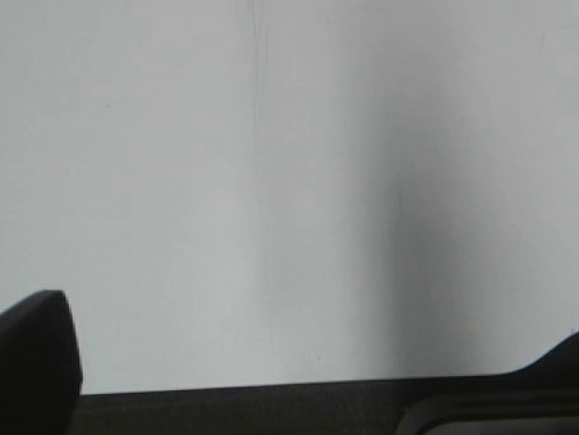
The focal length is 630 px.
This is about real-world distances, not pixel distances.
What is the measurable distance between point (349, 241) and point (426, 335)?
0.07 m

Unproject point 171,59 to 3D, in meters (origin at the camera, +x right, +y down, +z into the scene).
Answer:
(-0.074, -0.100, 0.398)

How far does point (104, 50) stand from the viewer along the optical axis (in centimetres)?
40.2

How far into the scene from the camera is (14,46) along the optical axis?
0.41m

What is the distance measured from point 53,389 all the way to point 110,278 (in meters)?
0.29

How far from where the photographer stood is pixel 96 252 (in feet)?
1.30

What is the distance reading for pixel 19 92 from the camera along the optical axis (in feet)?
1.33

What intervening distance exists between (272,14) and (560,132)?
0.633 ft

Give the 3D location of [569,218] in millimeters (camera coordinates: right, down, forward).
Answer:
(168, 1, 370)

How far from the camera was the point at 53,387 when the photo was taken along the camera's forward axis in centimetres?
11.6

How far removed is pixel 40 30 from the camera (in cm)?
40.7

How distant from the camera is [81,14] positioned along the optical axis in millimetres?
405

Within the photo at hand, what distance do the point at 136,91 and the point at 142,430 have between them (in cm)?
87.1

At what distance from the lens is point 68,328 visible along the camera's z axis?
0.12 m

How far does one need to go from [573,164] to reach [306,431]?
0.84 meters

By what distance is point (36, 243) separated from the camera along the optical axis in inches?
15.73

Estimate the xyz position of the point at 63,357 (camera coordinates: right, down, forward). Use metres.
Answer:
(-0.041, 0.025, 0.120)

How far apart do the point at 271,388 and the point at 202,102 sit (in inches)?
7.44
